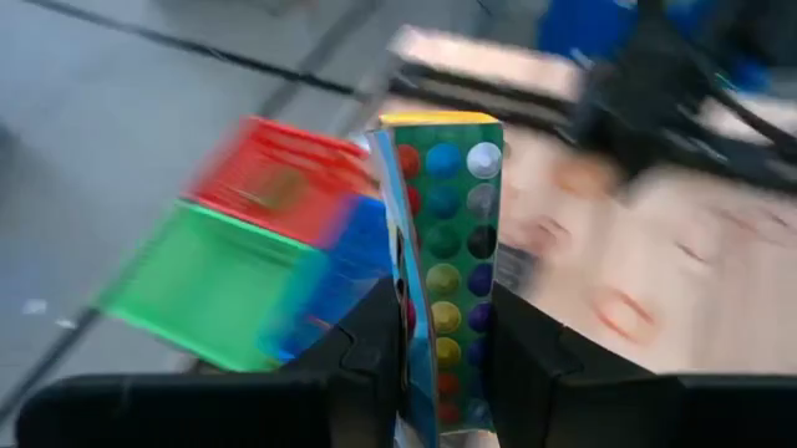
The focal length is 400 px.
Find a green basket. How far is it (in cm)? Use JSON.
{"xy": [197, 291], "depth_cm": 39.2}
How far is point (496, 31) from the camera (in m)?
2.116
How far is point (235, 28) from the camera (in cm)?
237.9
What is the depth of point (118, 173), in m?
1.844
